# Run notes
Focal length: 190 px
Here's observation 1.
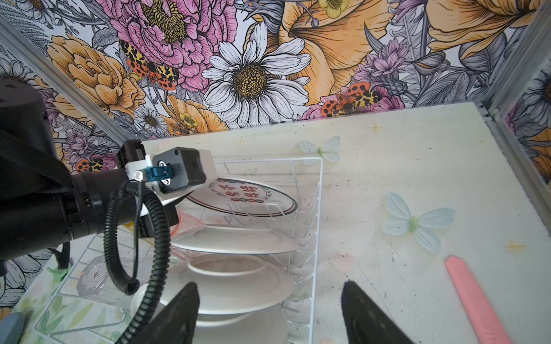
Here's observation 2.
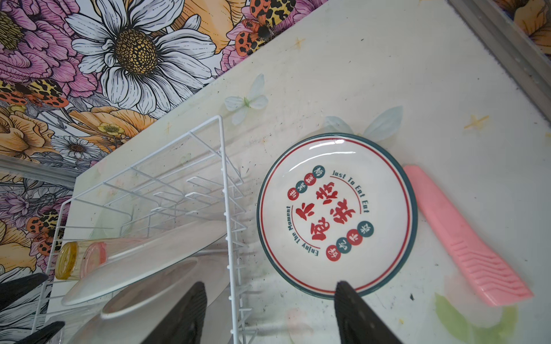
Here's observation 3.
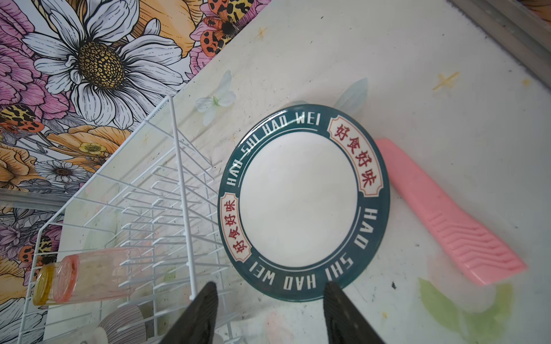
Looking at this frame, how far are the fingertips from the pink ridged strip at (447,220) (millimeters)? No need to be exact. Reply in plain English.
From the end effector fingertips to the pink ridged strip at (447,220) it is 166 mm.
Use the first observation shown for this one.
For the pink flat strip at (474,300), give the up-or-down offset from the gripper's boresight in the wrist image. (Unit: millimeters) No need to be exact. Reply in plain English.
On the wrist cam picture, the pink flat strip at (474,300) is away from where the fingers aim, vertically, by 160 mm down.
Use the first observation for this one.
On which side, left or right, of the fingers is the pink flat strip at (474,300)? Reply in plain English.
To bring the tool in line with the pink flat strip at (474,300), nudge it right.
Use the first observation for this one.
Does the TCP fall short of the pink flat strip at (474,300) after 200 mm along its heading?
no
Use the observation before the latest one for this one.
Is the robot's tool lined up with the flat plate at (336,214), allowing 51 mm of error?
no
